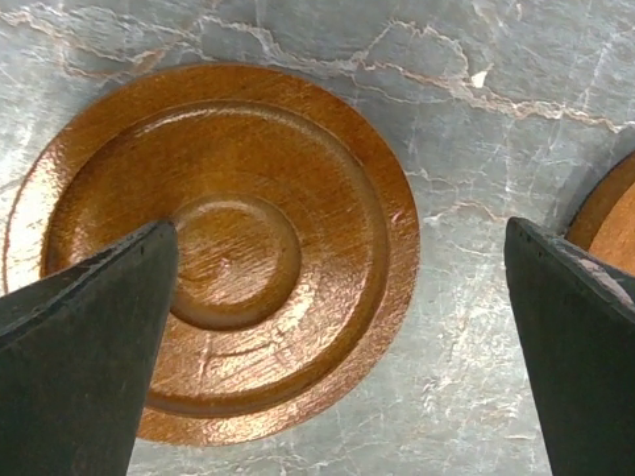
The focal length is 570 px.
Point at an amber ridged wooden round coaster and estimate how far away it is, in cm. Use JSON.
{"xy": [225, 149], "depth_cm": 15.1}
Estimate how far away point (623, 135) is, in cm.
18.8
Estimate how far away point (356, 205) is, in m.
0.16
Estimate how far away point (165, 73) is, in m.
0.14
